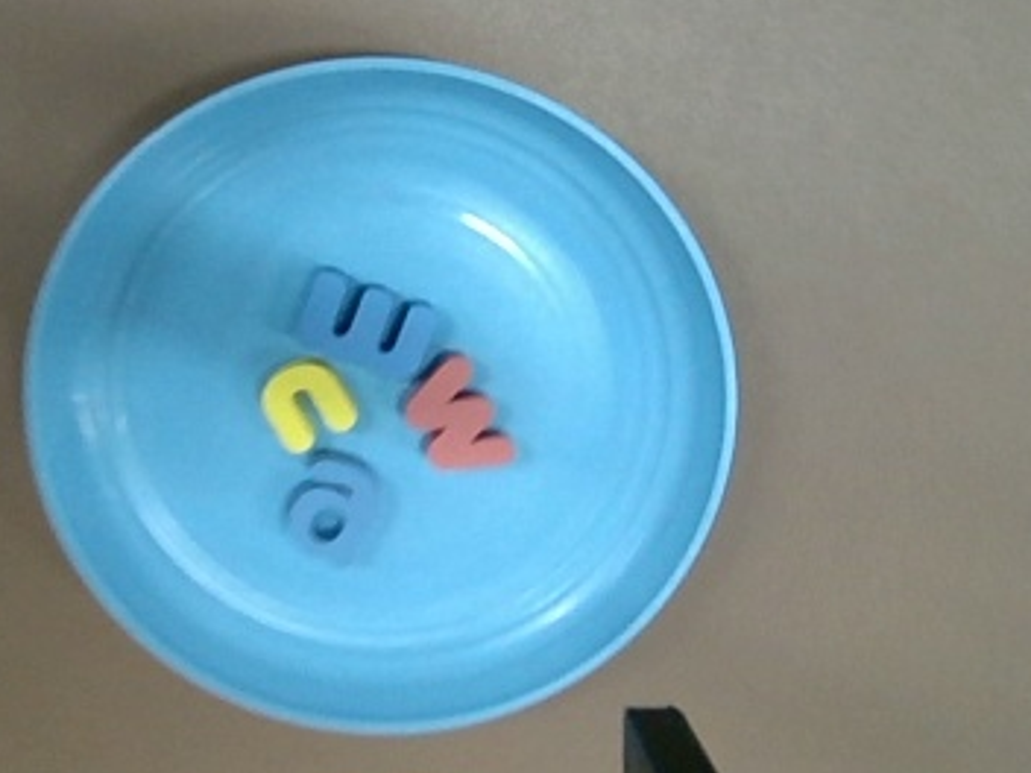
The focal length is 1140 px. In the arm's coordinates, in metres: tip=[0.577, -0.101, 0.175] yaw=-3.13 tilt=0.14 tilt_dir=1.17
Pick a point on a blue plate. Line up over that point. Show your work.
Blue plate: pixel (364, 584)
Going straight down, the gripper lands at: (355, 377)
Gap right in the picture: about 0.002 m
Gap up in the picture: about -0.065 m
Picture right, in the arm's axes = (cos(yaw), sin(yaw)) = (cos(-3.13), sin(-3.13)) = (-1.000, -0.012)
Picture up, in the arm's axes = (-sin(yaw), cos(yaw)) = (0.012, -1.000)
Move = gap right * picture right + gap up * picture up = 0.002 * (-1.000, -0.012) + (-0.065) * (0.012, -1.000) = (-0.003, 0.065) m
Target = tip + move = (0.577, -0.101) + (-0.003, 0.065) = (0.574, -0.036) m
Length of the move = sqrt((-0.003)^2 + 0.065^2) = 0.065 m
Lined up before moving (within 0.02 m)? 0.065 >= 0.02, so no
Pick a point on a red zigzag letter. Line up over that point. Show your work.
Red zigzag letter: pixel (449, 411)
Going straight down, the gripper lands at: (355, 377)
Gap right in the picture: about 0.027 m
Gap up in the picture: about -0.009 m
Picture right, in the arm's axes = (cos(yaw), sin(yaw)) = (cos(-3.13), sin(-3.13)) = (-1.000, -0.012)
Picture up, in the arm's axes = (-sin(yaw), cos(yaw)) = (0.012, -1.000)
Move = gap right * picture right + gap up * picture up = 0.027 * (-1.000, -0.012) + (-0.009) * (0.012, -1.000) = (-0.027, 0.009) m
Target = tip + move = (0.577, -0.101) + (-0.027, 0.009) = (0.550, -0.092) m
Length of the move = sqrt((-0.027)^2 + 0.009^2) = 0.028 m
Lined up before moving (within 0.02 m)? 0.028 >= 0.02, so no
